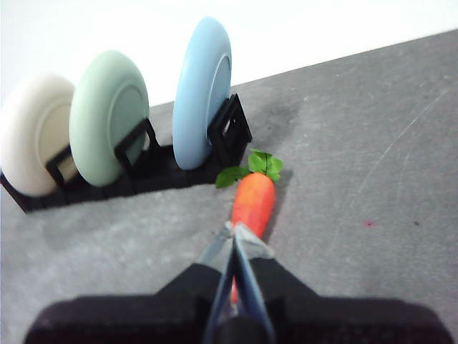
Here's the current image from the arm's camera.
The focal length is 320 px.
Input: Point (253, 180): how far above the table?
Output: around 4 cm
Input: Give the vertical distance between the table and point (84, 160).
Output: around 9 cm
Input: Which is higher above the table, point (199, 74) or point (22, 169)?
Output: point (199, 74)
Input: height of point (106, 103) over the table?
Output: around 14 cm
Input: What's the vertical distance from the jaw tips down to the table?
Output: around 14 cm
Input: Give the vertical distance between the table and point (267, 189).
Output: around 3 cm
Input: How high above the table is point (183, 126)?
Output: around 10 cm
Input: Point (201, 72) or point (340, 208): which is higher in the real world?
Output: point (201, 72)
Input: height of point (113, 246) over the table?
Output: around 0 cm
